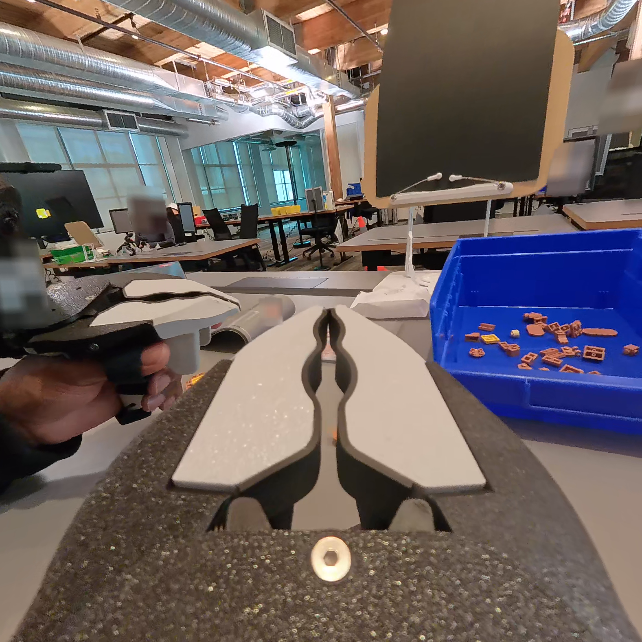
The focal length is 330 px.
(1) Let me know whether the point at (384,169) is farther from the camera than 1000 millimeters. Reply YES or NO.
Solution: NO
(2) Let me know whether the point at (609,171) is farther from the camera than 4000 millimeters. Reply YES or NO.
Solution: NO
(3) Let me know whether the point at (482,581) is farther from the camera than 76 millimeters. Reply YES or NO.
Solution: NO
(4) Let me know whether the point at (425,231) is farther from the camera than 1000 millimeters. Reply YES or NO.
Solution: YES
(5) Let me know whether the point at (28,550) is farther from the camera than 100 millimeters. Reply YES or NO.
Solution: YES
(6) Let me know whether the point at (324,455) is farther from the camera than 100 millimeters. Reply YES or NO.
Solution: YES
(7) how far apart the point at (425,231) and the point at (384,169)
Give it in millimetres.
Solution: 1541
